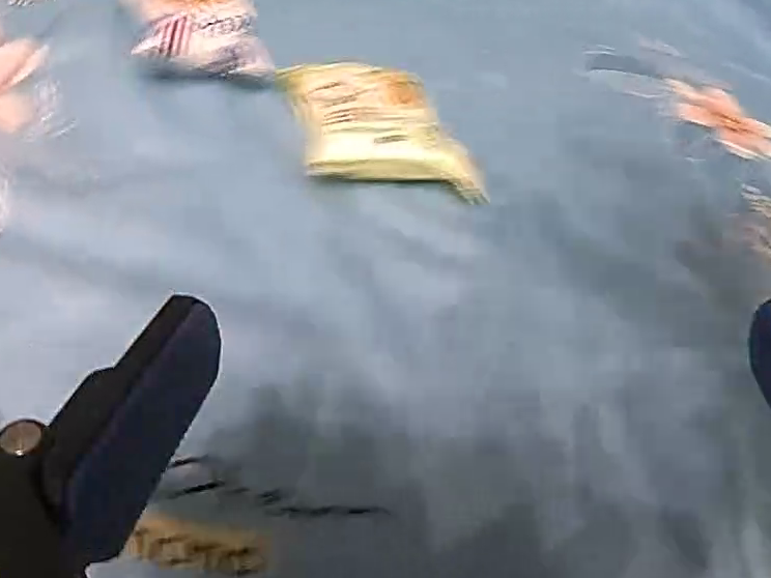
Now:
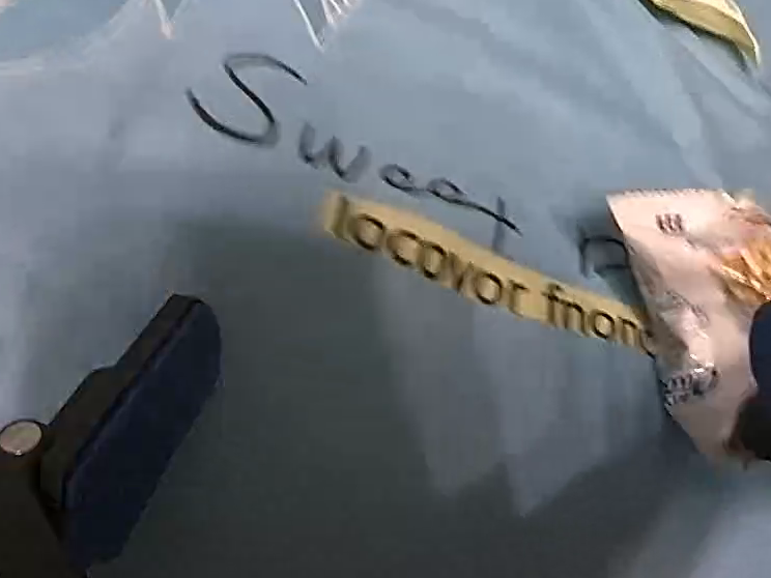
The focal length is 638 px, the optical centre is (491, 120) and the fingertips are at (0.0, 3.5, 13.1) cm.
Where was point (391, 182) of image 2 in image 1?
out of view
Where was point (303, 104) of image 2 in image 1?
out of view
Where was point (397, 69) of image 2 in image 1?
[1, 319]
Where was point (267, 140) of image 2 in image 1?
out of view
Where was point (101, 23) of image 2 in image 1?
out of view
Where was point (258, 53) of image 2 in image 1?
out of view
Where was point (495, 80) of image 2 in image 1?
[95, 313]
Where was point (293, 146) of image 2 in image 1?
out of view
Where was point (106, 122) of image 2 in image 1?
out of view
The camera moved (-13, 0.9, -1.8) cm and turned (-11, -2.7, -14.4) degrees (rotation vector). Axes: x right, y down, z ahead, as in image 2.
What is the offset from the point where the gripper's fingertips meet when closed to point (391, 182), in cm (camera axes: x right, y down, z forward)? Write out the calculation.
Same point in image 1: out of view, so can't triangulate
Depth ≈ 15.6 cm
Right of the camera = (x - centre x) · depth / focal length = (391 - 491) · 15.6 / 638 = -2.4 cm
Down from the camera = (y - centre y) · depth / focal length = (182 - 120) · 15.6 / 638 = 1.5 cm
From the fingertips = (right, down, depth) - fingertips = (-2.4, 1.5, 15.6) - (0.0, 3.5, 13.1) = (-2.4, -2.0, 2.5) cm
Between the fingers? no
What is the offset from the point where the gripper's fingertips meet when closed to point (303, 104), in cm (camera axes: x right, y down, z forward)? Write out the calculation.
Same point in image 1: out of view, so can't triangulate
Depth ≈ 15.7 cm
Right of the camera ≈ -4.8 cm
Down from the camera ≈ -0.4 cm
From the fingertips = (right, down, depth) - fingertips = (-4.8, -0.4, 15.7) - (0.0, 3.5, 13.1) = (-4.8, -3.9, 2.6) cm
Between the fingers? no
